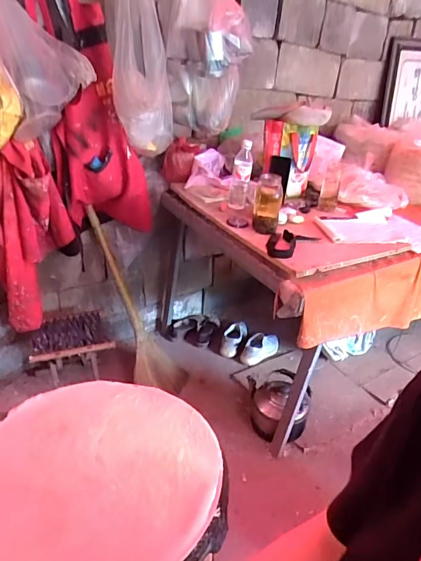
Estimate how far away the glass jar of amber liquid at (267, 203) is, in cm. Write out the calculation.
Edges: (272, 173), (263, 234)
Real size ≈ 19.6 cm
Size in pixels = √((272 - 263)² + (234 - 173)²) = 62 px
Focal length ≈ 430 px
Distance from the camera = focal length · real size / size in pixels = 430 · 19.6 / 62 = 135.9 cm
